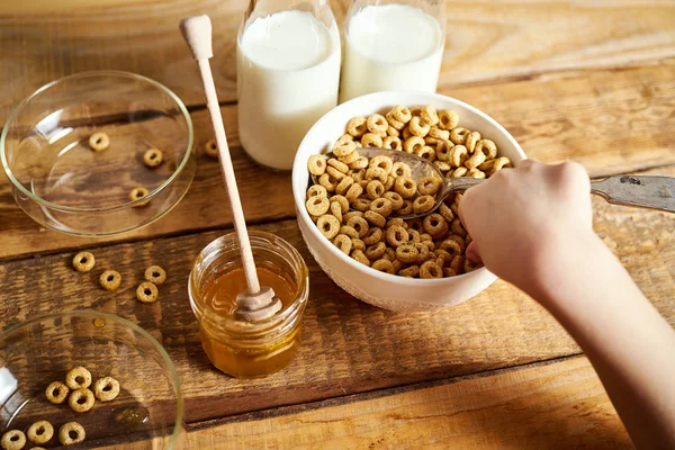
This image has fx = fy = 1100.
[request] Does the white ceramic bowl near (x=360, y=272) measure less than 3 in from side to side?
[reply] No.
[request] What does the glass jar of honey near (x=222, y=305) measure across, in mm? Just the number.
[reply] 62
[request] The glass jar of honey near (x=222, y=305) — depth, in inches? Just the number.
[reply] 24.0
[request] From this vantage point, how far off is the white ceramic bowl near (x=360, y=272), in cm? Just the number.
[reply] 57.8
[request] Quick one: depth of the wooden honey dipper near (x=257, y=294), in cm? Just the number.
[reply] 59.0
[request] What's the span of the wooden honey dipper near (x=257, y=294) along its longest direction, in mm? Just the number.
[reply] 159
